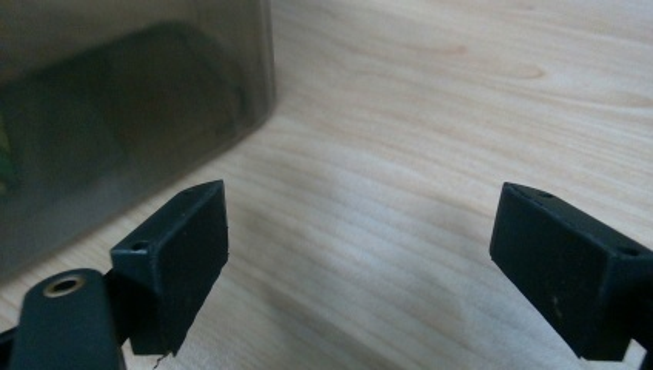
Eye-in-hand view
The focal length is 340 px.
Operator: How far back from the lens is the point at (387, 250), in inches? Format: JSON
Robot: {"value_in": 5}
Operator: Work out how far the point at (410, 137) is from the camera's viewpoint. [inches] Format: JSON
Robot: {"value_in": 6}
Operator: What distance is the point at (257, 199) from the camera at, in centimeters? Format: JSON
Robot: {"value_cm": 14}
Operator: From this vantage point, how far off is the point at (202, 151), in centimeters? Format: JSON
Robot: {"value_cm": 15}
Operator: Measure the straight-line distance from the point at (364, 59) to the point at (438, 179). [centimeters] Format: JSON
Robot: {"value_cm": 9}
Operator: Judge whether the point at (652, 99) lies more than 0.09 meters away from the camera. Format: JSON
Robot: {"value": true}
